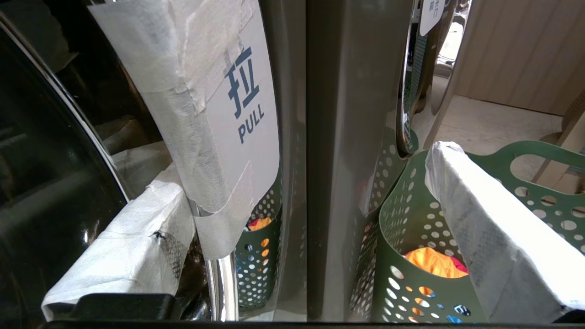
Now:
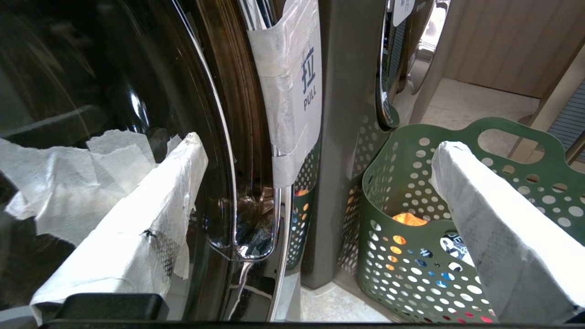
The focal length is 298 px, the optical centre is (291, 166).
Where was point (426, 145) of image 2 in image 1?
hidden
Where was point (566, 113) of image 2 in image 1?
out of view
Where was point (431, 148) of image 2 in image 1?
hidden
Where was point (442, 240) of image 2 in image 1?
hidden
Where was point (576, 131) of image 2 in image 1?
out of view
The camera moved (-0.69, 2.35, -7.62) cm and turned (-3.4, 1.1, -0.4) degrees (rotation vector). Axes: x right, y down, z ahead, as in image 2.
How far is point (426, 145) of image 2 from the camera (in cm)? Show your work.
Same point in image 1: hidden, so can't triangulate
Depth ~ 59.2 cm
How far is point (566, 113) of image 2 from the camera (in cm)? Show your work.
Same point in image 1: out of view, so can't triangulate
Depth ~ 74.9 cm
